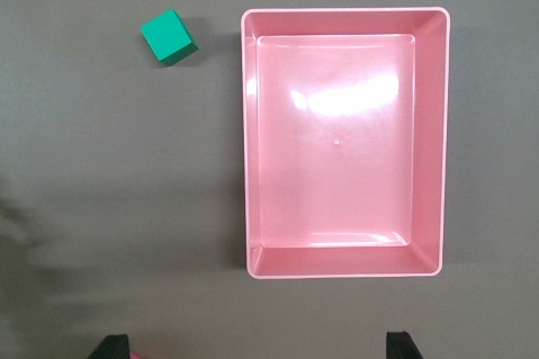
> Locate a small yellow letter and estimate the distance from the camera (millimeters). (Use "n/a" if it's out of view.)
n/a
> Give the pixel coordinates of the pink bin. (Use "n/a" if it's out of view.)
(251, 134)
